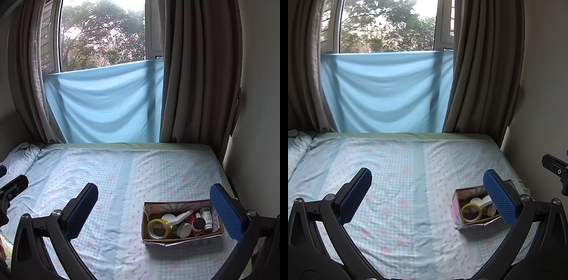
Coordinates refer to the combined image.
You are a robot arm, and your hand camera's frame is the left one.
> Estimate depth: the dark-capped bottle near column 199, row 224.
0.405 metres
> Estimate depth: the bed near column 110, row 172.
0.806 metres
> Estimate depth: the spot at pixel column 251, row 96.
0.573 metres
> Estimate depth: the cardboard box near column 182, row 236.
0.396 metres
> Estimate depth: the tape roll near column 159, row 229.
0.479 metres
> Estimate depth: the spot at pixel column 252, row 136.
0.595 metres
